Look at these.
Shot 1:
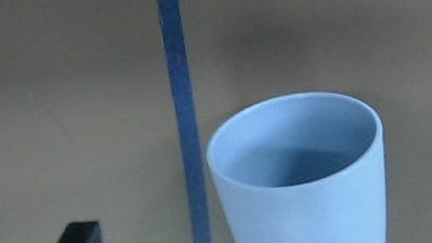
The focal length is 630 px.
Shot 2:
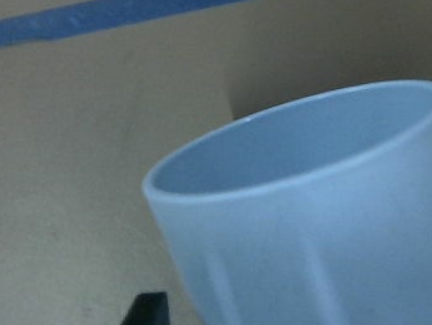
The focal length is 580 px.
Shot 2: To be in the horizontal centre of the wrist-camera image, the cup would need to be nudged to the left.
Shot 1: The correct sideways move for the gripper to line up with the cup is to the right.
